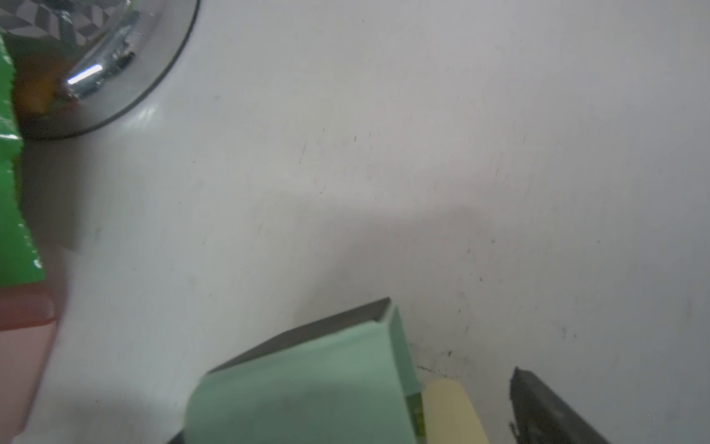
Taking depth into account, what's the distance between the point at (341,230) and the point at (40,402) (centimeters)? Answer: 15.4 centimeters
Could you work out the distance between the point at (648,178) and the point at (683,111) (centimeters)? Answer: 3.8 centimeters
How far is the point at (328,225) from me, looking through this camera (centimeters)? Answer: 13.5 centimeters
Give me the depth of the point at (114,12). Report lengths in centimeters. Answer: 14.7 centimeters
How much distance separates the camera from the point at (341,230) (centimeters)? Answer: 13.4 centimeters
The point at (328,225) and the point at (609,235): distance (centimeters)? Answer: 12.6 centimeters
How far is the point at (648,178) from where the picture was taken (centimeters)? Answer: 12.5 centimeters
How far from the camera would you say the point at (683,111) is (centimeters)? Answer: 12.9 centimeters
